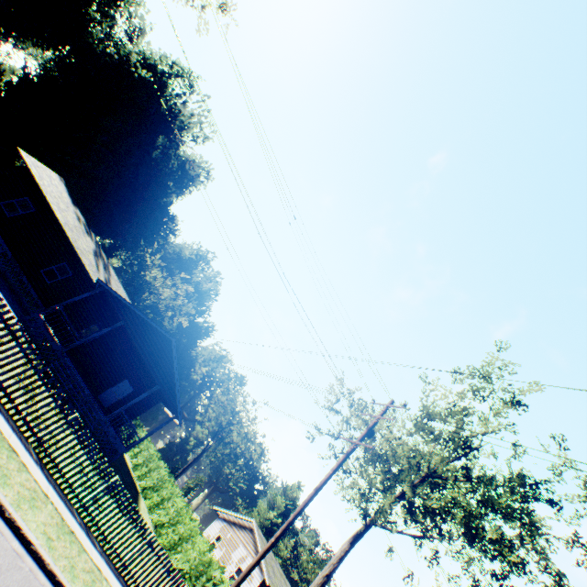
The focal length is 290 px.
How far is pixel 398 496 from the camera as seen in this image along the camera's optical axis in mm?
18406

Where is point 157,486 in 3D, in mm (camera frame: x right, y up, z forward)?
(-11442, -16219, 24656)

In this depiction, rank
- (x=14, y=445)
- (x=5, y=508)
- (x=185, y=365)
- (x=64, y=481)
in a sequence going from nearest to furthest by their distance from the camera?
(x=5, y=508) < (x=14, y=445) < (x=64, y=481) < (x=185, y=365)

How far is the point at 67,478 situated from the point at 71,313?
16571 mm

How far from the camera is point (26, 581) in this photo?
5.16m

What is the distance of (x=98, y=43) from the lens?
5031 cm

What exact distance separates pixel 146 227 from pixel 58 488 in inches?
2239

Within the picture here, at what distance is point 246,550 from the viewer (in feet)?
94.5

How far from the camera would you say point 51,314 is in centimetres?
2108

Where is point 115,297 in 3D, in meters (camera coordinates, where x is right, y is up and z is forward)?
(-11.62, -0.27, 19.12)

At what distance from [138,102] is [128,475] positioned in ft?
165

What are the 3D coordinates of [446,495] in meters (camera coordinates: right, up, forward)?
(9.49, -12.56, 18.23)

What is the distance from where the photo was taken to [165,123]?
157 feet

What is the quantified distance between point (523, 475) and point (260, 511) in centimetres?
6725

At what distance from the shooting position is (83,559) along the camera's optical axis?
7.43 metres

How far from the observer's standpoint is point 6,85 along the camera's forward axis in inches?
1485

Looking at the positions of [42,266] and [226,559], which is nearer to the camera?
[42,266]

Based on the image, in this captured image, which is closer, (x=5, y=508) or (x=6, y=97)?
(x=5, y=508)

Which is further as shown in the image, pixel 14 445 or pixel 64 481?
pixel 64 481

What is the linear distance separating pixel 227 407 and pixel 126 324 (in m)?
51.6

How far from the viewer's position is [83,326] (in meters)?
22.1

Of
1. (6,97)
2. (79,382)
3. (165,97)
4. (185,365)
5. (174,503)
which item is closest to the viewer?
(79,382)

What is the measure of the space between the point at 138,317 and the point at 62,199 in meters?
12.6
